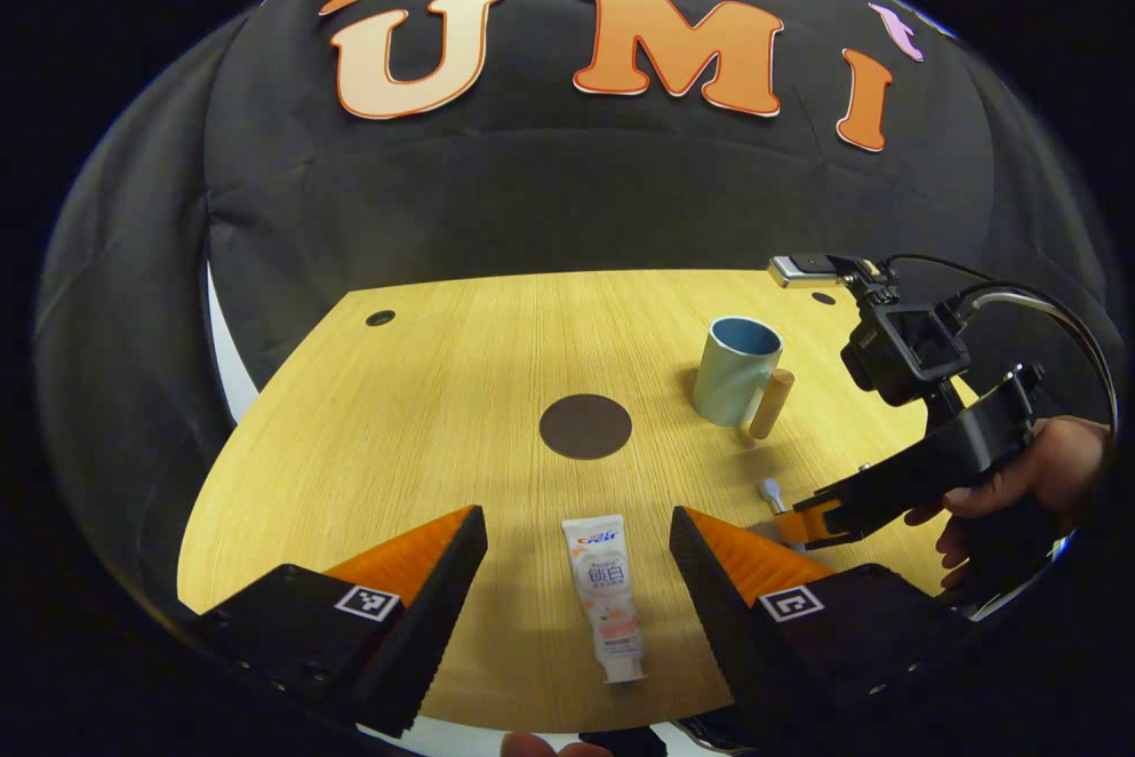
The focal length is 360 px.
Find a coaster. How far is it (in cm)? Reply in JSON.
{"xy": [585, 428], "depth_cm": 38.3}
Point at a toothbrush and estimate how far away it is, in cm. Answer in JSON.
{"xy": [772, 494], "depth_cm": 28.5}
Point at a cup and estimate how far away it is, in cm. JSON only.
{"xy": [733, 371], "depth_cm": 32.6}
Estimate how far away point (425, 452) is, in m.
0.352
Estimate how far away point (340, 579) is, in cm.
6.8
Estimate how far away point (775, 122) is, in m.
0.467
